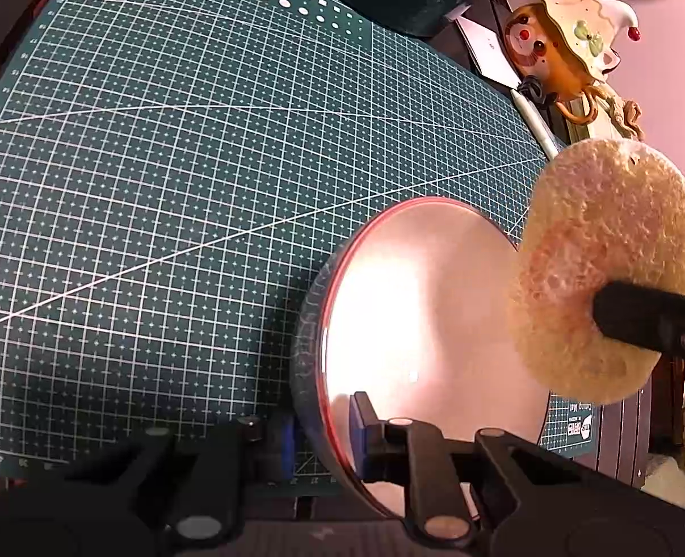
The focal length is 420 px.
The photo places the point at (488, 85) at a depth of 315mm.
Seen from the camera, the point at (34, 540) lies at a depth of 42mm.
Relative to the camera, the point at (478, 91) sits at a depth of 303mm.
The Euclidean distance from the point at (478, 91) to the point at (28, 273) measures 324mm.
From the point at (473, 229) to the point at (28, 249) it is 168mm.
